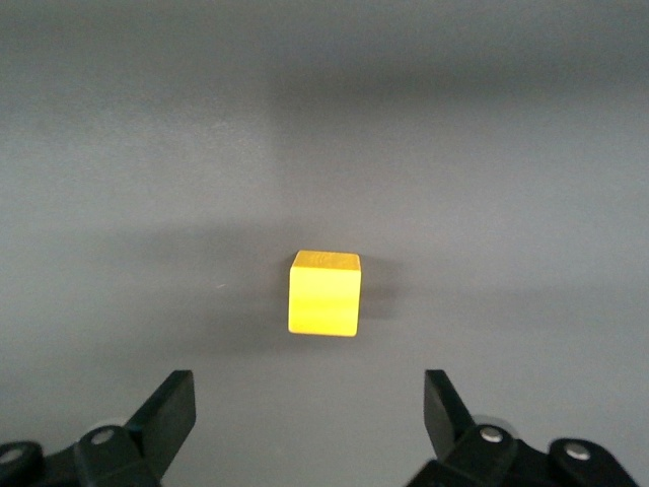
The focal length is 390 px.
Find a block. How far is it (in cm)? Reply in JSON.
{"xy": [326, 278], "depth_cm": 27.2}
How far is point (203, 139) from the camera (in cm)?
30.4
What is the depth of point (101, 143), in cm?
30.7
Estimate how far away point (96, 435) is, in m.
0.104
